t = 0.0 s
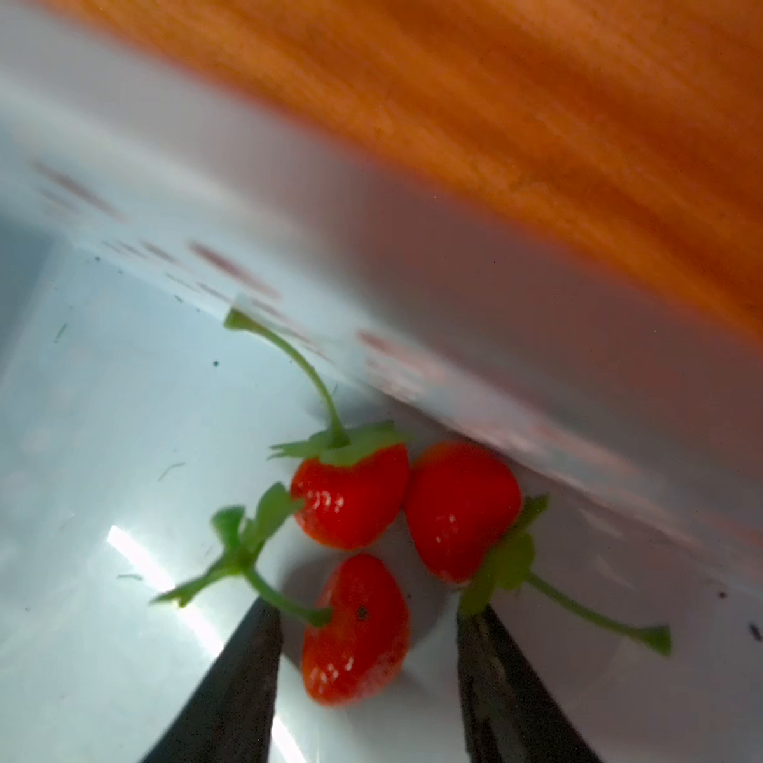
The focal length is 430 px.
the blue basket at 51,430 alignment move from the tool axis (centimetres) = 8.2 to the left and 2.9 up
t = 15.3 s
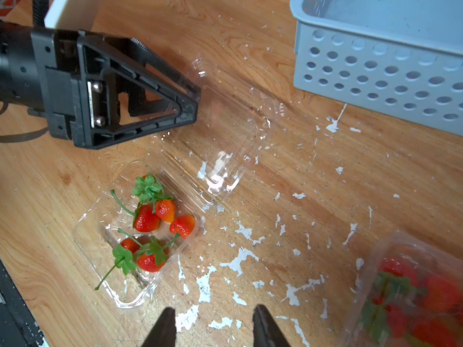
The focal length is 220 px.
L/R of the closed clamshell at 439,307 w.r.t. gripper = right
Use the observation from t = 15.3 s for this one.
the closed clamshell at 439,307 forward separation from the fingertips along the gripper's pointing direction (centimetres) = 5.6
